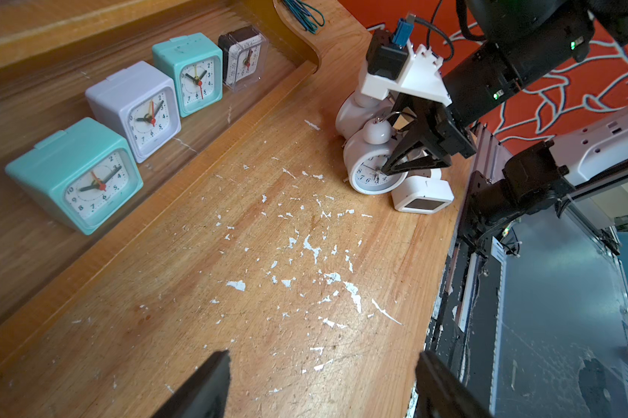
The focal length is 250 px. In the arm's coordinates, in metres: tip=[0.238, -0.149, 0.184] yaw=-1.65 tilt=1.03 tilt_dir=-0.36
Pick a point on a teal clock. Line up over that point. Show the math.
Teal clock: at (80, 176)
Going straight down, the gripper lands at: (242, 364)
Gap right in the picture ≈ -0.135 m
Gap up in the picture ≈ 0.104 m
Picture right, in the arm's axes = (cos(yaw), sin(yaw)) = (cos(-1.65), sin(-1.65)) = (-0.079, -0.997)
Picture up, in the arm's axes = (-sin(yaw), cos(yaw)) = (0.997, -0.079)
Move = gap right × picture right + gap up × picture up = -0.135 × (-0.079, -0.997) + 0.104 × (0.997, -0.079) = (0.114, 0.126) m
New position = tip + move = (0.238, -0.149) + (0.114, 0.126) = (0.352, -0.023) m
Length of the move = √(0.114² + 0.126²) = 0.170 m
Lined up already (within 0.02 m)? 0.170 ≥ 0.02, so no
